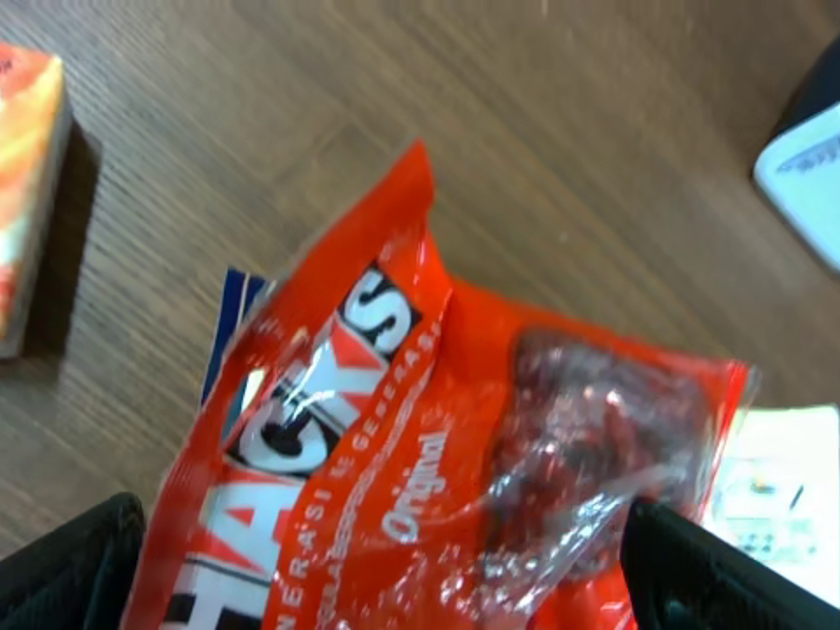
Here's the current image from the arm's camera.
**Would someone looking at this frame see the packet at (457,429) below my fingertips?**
No.

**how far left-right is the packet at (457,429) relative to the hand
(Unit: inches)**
0.6 inches right.

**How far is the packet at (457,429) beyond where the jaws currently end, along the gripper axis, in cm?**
Approx. 2.5 centimetres.

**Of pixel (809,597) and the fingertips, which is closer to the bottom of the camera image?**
Pixel (809,597).

